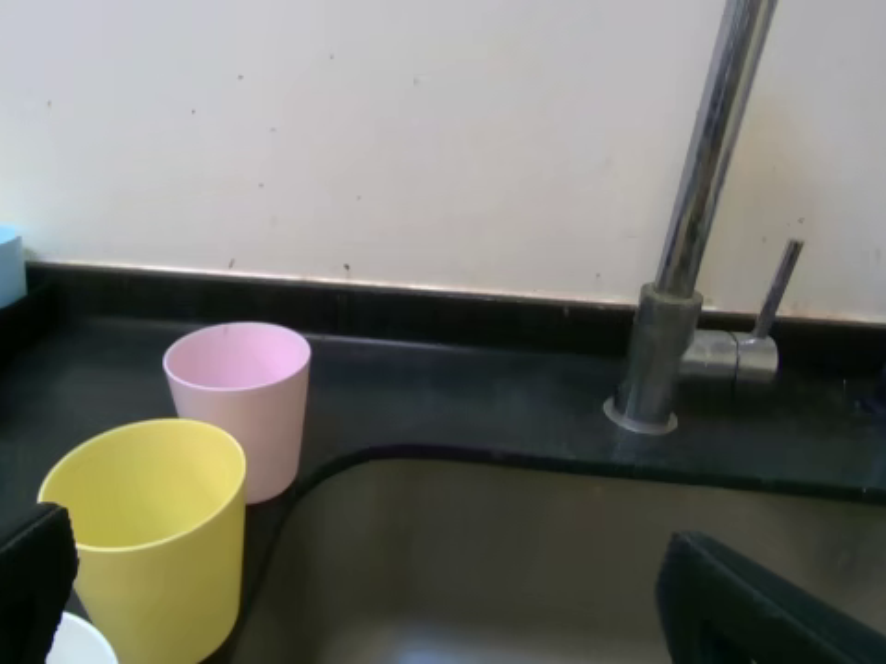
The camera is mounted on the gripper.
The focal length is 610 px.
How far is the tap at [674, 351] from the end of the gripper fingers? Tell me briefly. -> Approximately 13 inches.
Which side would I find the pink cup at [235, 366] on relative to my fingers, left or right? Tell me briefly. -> Hmm, left.
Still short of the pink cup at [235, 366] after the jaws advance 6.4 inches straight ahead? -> Yes.
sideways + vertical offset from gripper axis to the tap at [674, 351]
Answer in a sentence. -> It's 7 inches right and 4 inches down in the gripper's frame.
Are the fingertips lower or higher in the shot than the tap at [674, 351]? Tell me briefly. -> The fingertips are lower in the shot.
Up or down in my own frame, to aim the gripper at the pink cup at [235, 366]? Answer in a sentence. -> You'd move down.
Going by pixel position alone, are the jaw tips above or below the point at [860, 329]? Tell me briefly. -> In the picture, the jaw tips are below the point at [860, 329].
